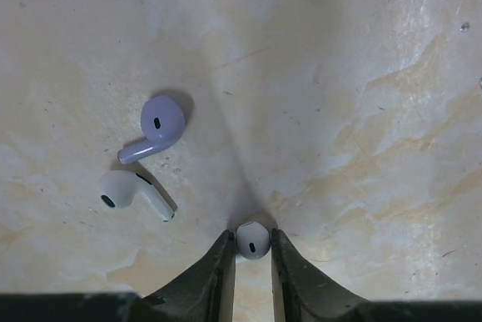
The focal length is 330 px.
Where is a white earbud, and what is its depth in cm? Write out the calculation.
Position in the image: (252, 238)
Opposite edges: (253, 222), (253, 259)
Size in pixels = 259 - 222 = 37 px
Physical size ≈ 1.7 cm
Distance from the camera = focal length · physical size / size in pixels = 330 · 1.7 / 37 = 15.2 cm
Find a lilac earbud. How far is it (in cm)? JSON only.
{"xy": [161, 116], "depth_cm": 11.0}
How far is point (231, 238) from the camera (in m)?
0.13
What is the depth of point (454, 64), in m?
0.11
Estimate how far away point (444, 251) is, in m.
0.15
